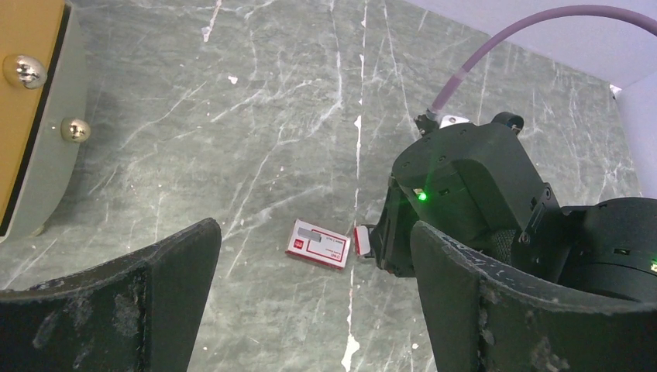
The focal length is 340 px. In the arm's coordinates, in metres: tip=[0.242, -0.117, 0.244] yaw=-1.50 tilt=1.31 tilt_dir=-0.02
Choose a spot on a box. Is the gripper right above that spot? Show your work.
Box: at (318, 244)
Going straight down, the gripper lands at: (243, 286)
Gap right in the picture: about 0.076 m
Gap up in the picture: about 0.049 m
Picture right, in the arm's axes = (cos(yaw), sin(yaw)) = (cos(-1.50), sin(-1.50)) = (0.071, -0.997)
Picture up, in the arm's axes = (-sin(yaw), cos(yaw)) = (0.997, 0.071)
Move = gap right * picture right + gap up * picture up = 0.076 * (0.071, -0.997) + 0.049 * (0.997, 0.071) = (0.054, -0.072) m
Target = tip + move = (0.242, -0.117) + (0.054, -0.072) = (0.296, -0.189) m
Length of the move = sqrt(0.054^2 + (-0.072)^2) = 0.090 m
Lined up (within 0.02 m)? 0.090 >= 0.02, so no
